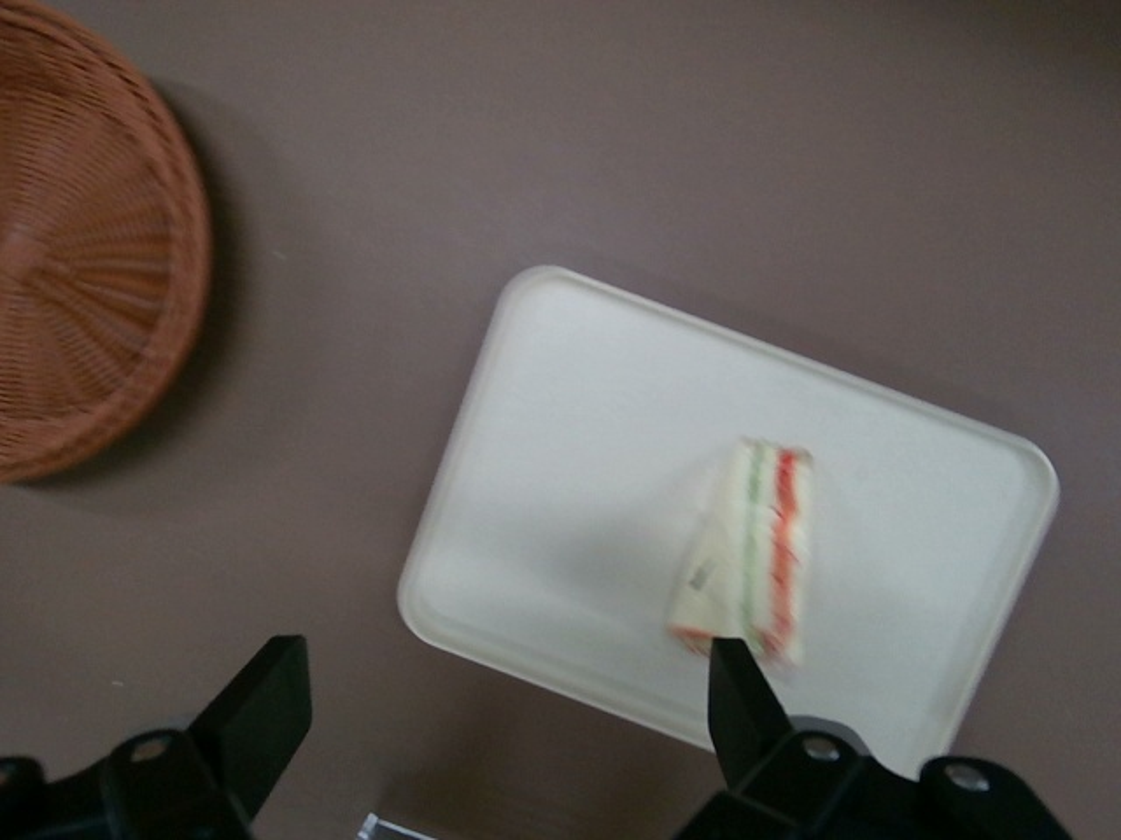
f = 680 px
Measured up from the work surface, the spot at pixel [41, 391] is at 1.6 centimeters.
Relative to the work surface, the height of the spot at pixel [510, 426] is 0.0 centimeters.
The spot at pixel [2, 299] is 1.5 centimeters above the work surface.
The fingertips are 29.0 centimeters off the work surface.
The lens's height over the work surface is 44.8 centimeters.
